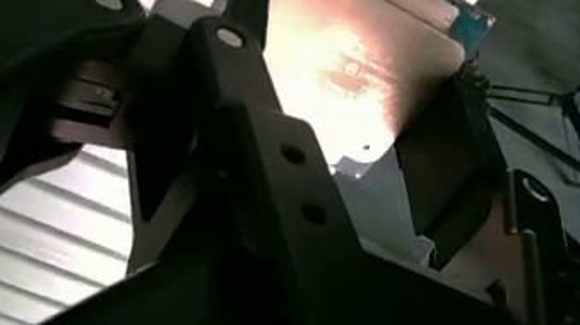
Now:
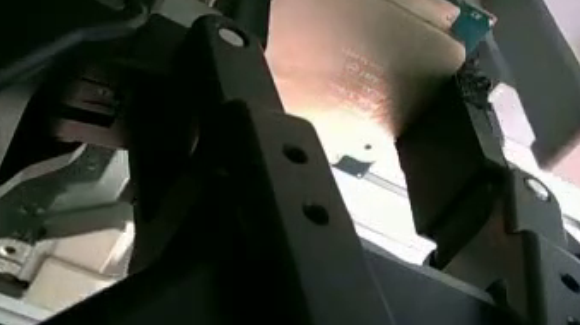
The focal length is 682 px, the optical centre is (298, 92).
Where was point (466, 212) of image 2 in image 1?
on the gripper
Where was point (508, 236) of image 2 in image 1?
on the gripper
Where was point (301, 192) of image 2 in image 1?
on the gripper
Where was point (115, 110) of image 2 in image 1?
on the gripper
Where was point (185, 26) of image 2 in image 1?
on the gripper
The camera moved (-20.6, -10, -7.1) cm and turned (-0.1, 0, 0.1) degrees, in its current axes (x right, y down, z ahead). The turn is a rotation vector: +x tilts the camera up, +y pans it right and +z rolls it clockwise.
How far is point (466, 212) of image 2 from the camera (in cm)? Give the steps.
Same point in image 1: it moves with the camera, so can't triangulate
Estimated depth ≈ 12.7 cm
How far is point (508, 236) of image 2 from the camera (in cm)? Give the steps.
Same point in image 1: it moves with the camera, so can't triangulate
Estimated depth ≈ 10.4 cm
